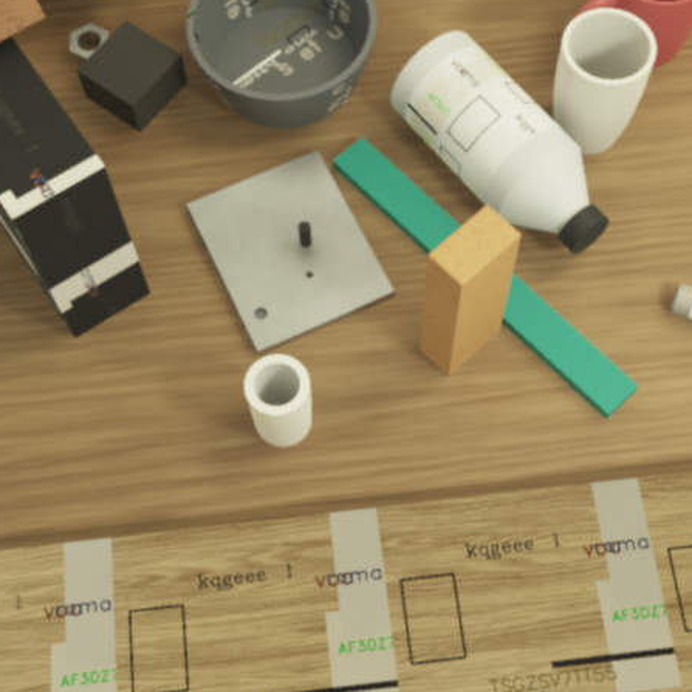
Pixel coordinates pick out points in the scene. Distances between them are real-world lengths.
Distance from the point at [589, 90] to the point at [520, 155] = 6 centimetres
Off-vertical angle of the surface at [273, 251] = 90°
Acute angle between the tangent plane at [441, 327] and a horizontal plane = 90°
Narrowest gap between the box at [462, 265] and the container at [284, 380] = 8 centimetres
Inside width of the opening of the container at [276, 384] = 3 centimetres
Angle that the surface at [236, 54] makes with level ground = 0°
